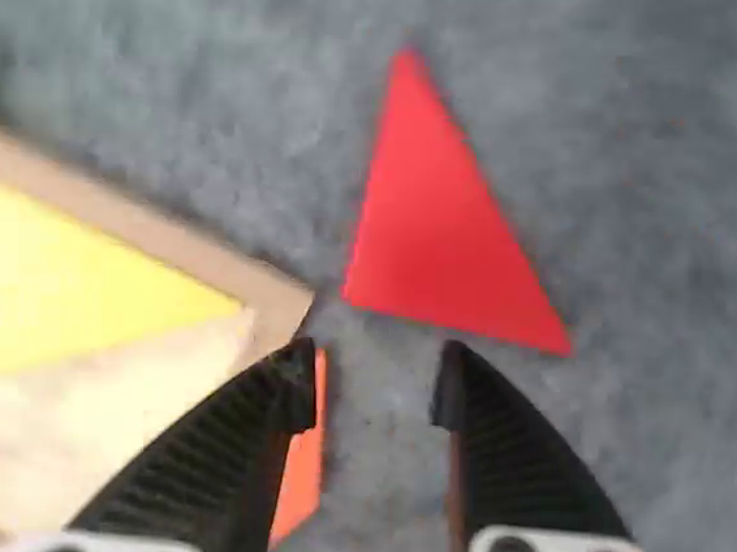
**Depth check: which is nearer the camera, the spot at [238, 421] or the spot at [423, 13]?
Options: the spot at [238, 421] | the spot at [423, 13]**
the spot at [238, 421]

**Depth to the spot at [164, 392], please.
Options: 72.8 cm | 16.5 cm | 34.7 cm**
16.5 cm

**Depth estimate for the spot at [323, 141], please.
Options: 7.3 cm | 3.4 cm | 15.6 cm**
15.6 cm

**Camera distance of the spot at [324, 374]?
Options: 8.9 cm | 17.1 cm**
17.1 cm

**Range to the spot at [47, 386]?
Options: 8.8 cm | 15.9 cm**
15.9 cm

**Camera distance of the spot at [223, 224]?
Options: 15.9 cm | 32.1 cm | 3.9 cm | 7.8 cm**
15.9 cm

